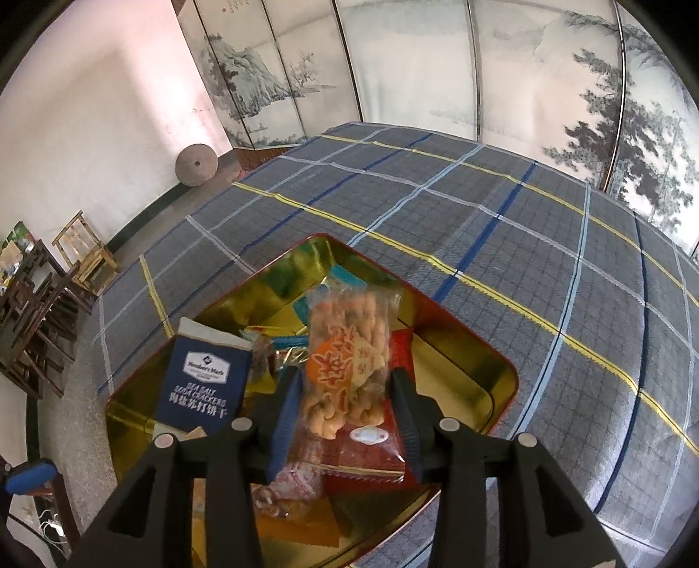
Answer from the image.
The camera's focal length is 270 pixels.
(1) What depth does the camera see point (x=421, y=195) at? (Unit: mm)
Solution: 300 mm
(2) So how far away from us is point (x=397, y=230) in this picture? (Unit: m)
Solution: 0.266 m
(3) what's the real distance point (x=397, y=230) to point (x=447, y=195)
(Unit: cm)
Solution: 9.5 cm
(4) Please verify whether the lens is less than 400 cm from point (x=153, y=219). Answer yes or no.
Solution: yes
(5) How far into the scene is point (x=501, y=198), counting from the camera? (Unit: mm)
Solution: 275 mm
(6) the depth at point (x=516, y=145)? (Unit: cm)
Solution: 66.5 cm
